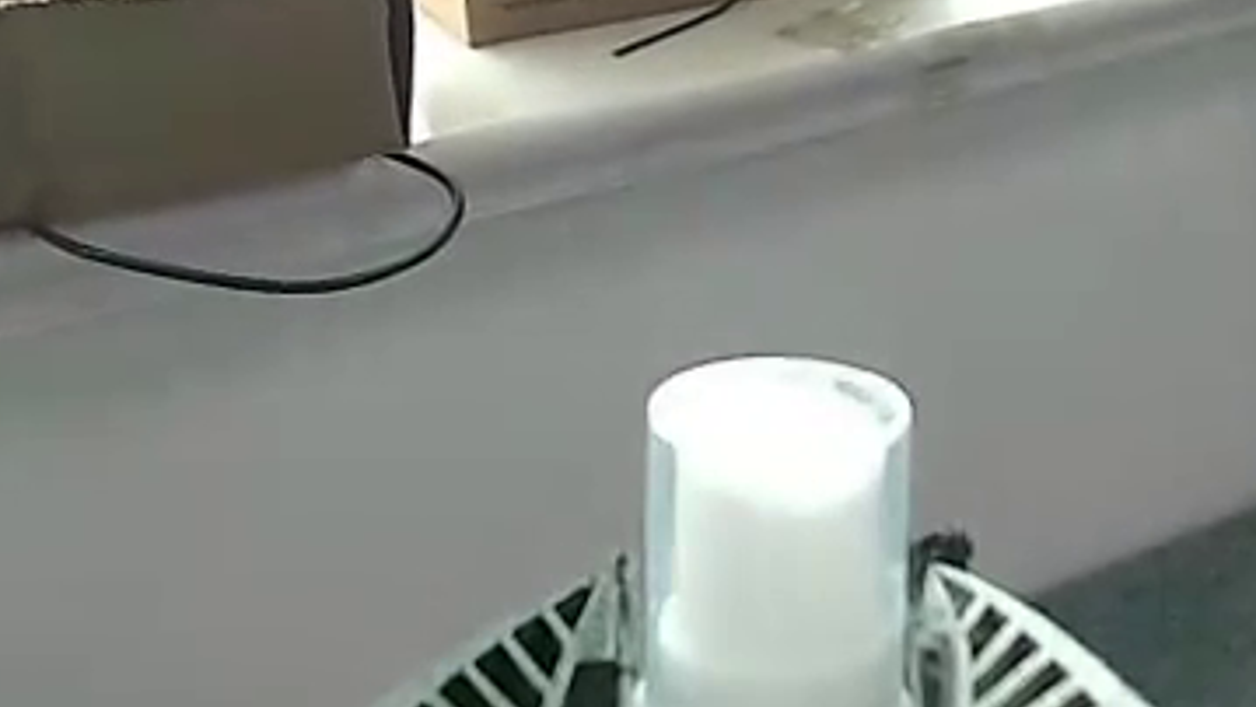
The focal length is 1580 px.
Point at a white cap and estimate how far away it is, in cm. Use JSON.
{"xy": [774, 701], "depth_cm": 12.0}
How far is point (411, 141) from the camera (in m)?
0.38
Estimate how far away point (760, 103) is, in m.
0.46
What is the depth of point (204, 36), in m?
0.35
